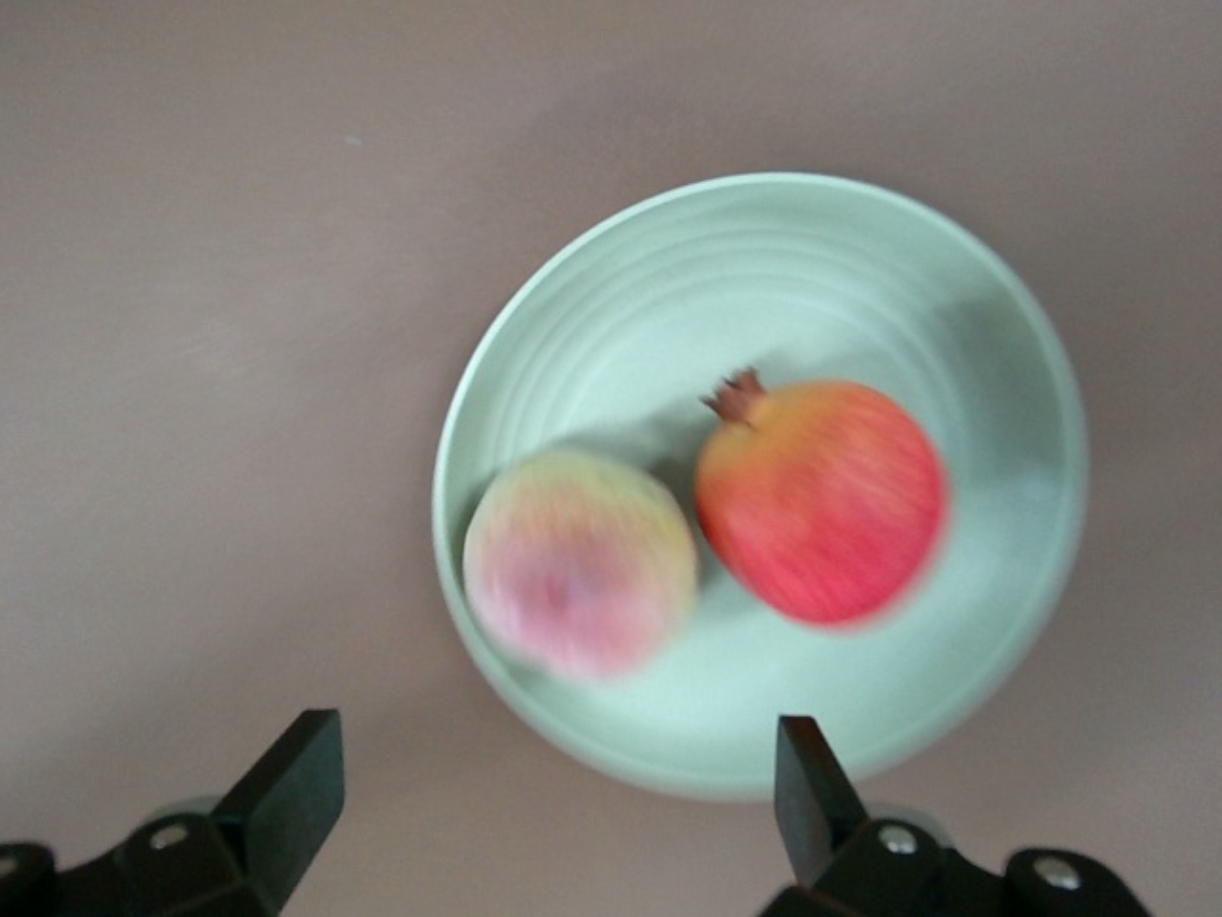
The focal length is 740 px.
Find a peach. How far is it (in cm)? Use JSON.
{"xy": [579, 554], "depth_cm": 21.4}
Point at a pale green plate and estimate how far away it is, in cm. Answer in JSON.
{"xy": [783, 276], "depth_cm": 25.5}
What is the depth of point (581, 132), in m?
0.25
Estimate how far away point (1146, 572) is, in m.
0.29
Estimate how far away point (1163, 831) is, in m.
0.33
